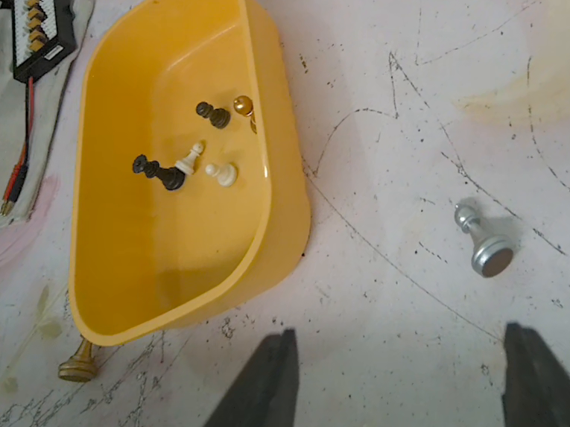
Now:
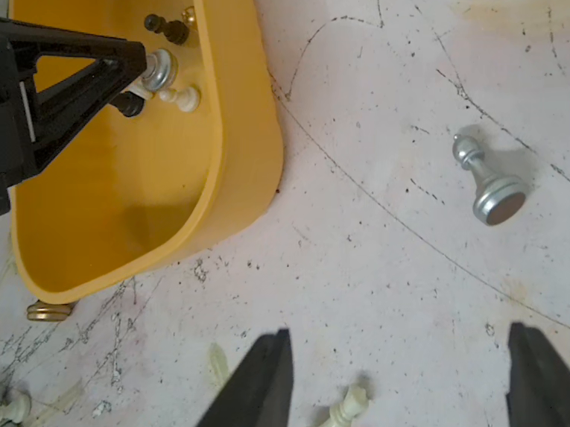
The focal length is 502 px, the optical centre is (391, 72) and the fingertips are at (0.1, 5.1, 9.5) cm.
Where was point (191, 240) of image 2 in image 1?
[231, 291]
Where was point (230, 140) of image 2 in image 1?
[276, 202]
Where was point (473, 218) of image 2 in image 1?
[471, 272]
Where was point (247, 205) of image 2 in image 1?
[277, 265]
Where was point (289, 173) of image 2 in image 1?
[314, 239]
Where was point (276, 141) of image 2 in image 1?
[305, 210]
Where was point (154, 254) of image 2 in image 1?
[197, 301]
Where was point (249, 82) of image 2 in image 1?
[288, 158]
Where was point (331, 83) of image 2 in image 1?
[353, 163]
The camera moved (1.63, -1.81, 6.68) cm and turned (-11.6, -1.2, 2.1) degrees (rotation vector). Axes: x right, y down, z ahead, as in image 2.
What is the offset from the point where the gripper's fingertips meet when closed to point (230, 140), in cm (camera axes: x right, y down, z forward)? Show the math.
Same point in image 1: (276, 202)
Lens distortion: small
Corrected for the turn = (276, 202) rotated by (11.6, 1.2, -2.1) degrees = (293, 101)
Disparity in x = 293 - 230 = 63 px
Pixels from centre = 293 - 391 = -98 px
Depth = (focal length * move right - pixels from centre * move ahead) / disparity = (502 * 1.63 - (-98) * 6.68) / 63 = (818.26 - (-654.64)) / 63 = 1472.9 / 63 = 23.4 cm
Right of the camera ≈ -7.5 cm
Down from the camera ≈ 3.0 cm
Offset = (right, down, depth) - fingertips = (-7.5, 3.0, 23.4) - (0.1, 5.1, 9.5) = (-7.6, -2.1, 13.9) cm
Would closing now pinch that exact spot? no
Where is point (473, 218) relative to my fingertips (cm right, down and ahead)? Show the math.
Same point in image 1: (471, 272)
Lens distortion: small, but non-square pixels can throw off triangulation
Estimated depth ≈ 23.9 cm
Right of the camera ≈ 3.9 cm
Down from the camera ≈ 6.5 cm
Offset = (right, down, depth) - fingertips = (3.9, 6.5, 23.9) - (0.1, 5.1, 9.5) = (3.8, 1.4, 14.4) cm
Would closing now pinch that exact spot? no
